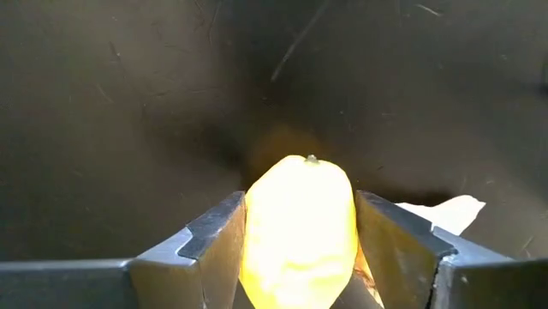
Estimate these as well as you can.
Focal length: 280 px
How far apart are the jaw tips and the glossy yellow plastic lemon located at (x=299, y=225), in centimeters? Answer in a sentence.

From the fingertips, the distance to the glossy yellow plastic lemon located at (x=299, y=225) comes to 1.5 cm.

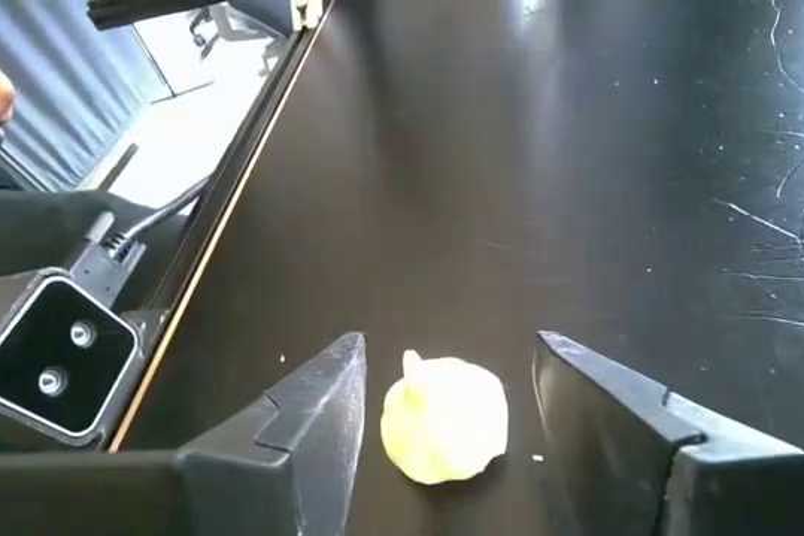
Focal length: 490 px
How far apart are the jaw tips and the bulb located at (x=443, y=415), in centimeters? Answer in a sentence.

From the fingertips, the distance to the bulb located at (x=443, y=415) comes to 3.7 cm.

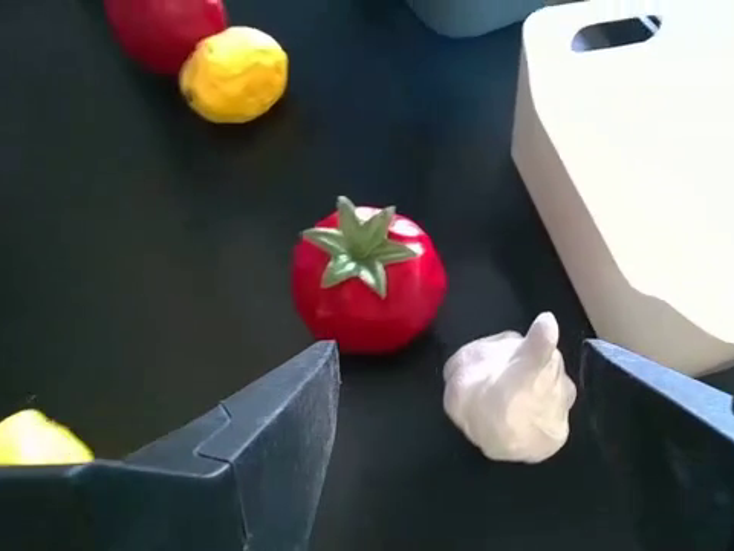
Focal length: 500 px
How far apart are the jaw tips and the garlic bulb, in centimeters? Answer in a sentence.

From the fingertips, the distance to the garlic bulb comes to 9.6 cm.

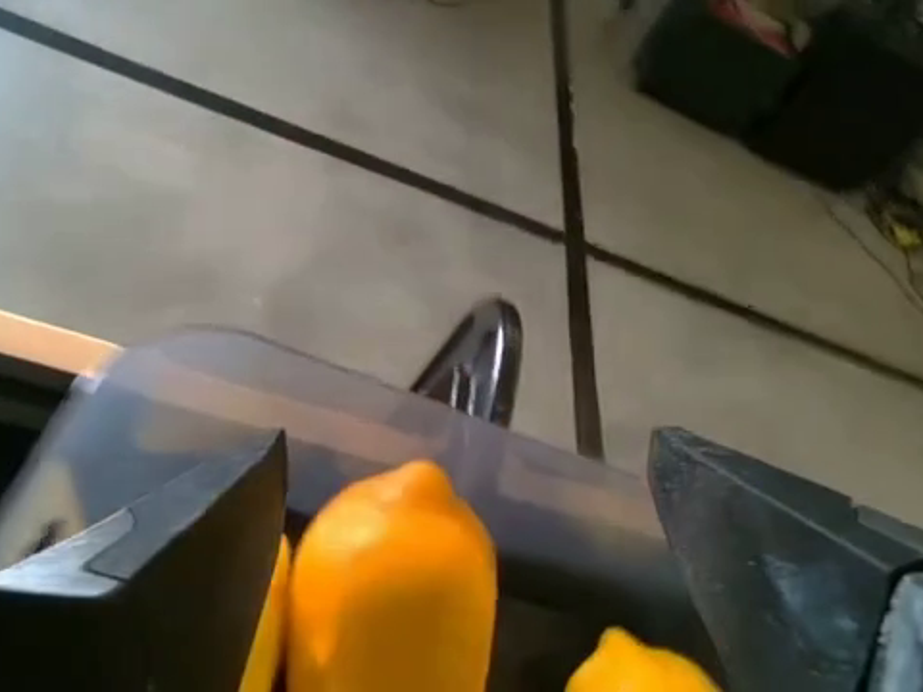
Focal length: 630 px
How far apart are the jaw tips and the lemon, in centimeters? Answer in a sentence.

From the fingertips, the distance to the lemon comes to 3.4 cm.

